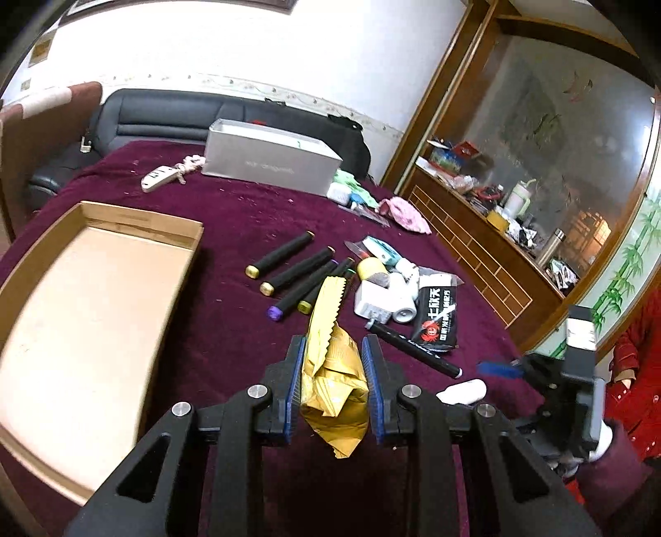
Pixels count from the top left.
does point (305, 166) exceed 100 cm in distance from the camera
nope
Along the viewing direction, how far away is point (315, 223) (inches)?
17.8 in
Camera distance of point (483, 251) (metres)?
0.961 m
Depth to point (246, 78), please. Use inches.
44.8 in
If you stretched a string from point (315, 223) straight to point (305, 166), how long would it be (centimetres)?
14.0 cm
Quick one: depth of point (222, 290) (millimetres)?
257 mm
